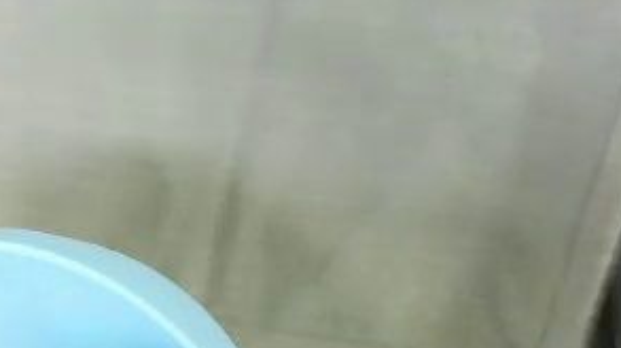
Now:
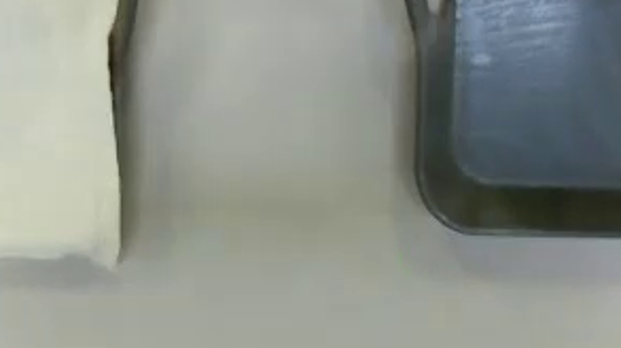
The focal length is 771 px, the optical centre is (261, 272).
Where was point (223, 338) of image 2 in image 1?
out of view
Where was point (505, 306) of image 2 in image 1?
out of view
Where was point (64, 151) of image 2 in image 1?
out of view
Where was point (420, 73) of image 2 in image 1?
out of view
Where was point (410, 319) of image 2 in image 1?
out of view
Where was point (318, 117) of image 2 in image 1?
out of view
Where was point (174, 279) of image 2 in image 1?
out of view
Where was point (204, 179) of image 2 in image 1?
out of view
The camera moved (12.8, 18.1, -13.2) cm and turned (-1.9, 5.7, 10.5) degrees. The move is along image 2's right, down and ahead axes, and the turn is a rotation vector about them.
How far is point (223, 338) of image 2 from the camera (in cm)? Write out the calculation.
In image 1: out of view, so can't triangulate
Depth by eye: about 42.0 cm
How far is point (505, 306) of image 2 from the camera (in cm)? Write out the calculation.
In image 1: out of view, so can't triangulate
Depth by eye: about 40.2 cm
